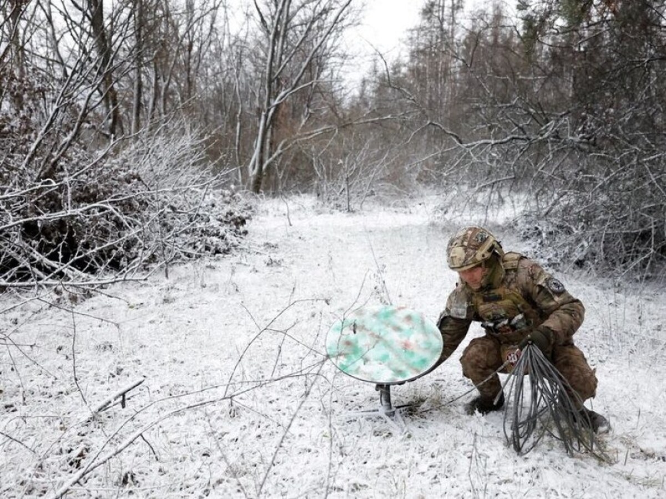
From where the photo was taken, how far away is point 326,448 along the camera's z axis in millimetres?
2502

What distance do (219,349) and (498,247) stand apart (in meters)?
2.32

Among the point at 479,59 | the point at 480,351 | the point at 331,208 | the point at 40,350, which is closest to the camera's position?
the point at 480,351

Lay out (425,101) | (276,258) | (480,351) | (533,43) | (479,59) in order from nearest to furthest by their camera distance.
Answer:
1. (480,351)
2. (533,43)
3. (276,258)
4. (479,59)
5. (425,101)

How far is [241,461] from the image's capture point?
2357 mm

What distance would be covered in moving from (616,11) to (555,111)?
1.90 metres

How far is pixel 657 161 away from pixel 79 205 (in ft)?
21.0

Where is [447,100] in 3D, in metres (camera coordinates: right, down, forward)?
(3.63, -4.73, 14.76)

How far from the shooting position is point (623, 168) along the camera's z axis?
4.91m

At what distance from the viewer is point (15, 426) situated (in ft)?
8.51

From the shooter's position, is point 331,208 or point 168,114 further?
point 331,208

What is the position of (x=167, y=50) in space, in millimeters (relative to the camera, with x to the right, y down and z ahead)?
(-2948, -3535, 8297)

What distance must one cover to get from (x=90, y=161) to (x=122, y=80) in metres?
6.45

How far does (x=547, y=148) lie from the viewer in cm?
680

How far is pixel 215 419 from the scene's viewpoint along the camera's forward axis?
274 centimetres

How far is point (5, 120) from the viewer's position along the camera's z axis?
198 inches

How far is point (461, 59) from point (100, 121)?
525 cm

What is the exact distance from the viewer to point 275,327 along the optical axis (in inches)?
167

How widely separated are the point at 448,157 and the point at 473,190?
204 inches

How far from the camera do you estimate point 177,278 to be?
5578 millimetres

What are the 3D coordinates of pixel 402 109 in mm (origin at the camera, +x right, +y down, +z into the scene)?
(2370, -4797, 15992)

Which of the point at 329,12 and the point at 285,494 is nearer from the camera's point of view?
the point at 285,494

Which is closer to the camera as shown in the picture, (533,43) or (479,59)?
(533,43)
